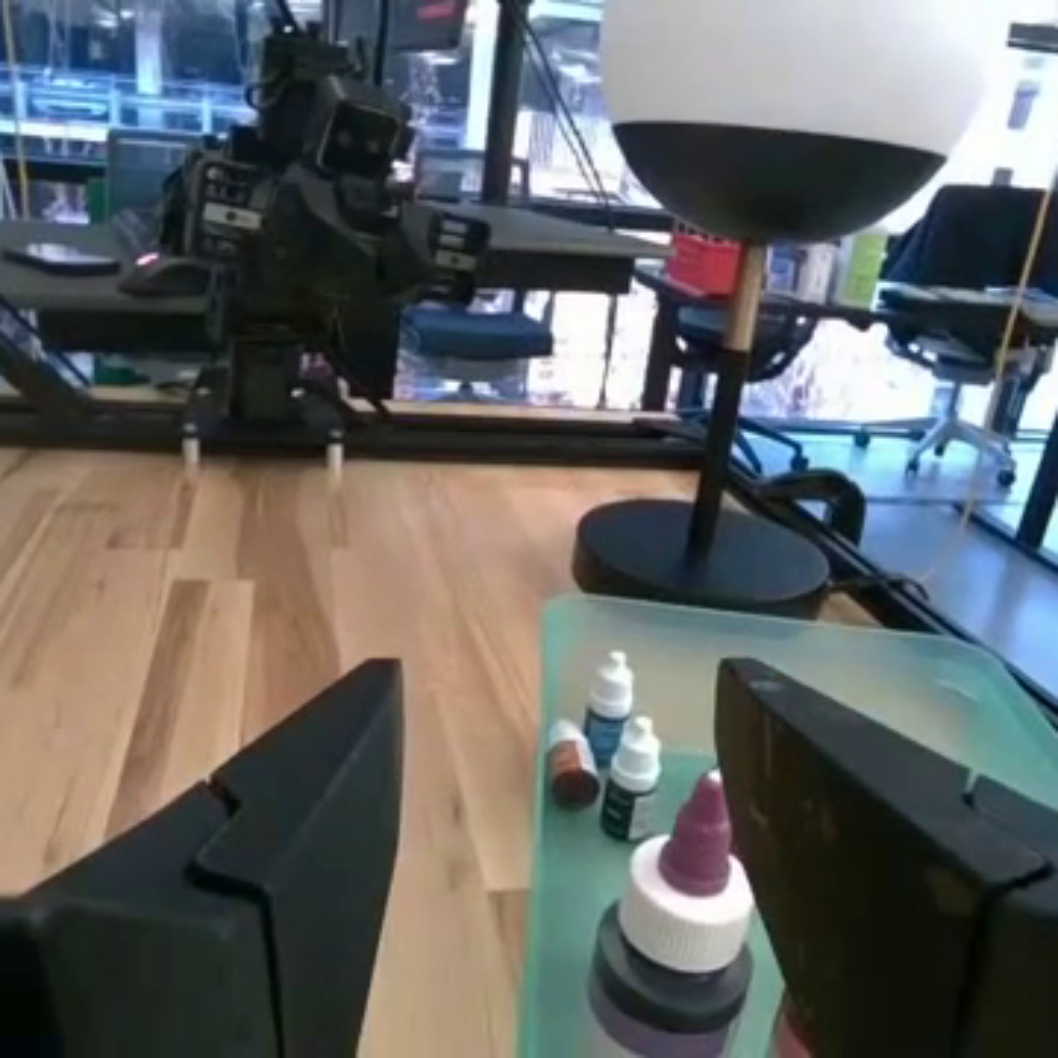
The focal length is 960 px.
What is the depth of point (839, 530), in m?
0.702
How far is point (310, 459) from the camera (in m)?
0.731
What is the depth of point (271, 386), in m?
0.723
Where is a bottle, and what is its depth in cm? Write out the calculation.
Location: (636, 759)
Opposite edges: (624, 839), (640, 717)
Size in pixels = √((640 - 624)² + (839 - 717)²) = 123 px
Physical size ≈ 4.7 cm
Distance = focal length × physical size / size in pixels = 960 × 4.7 / 123 = 36.7 cm
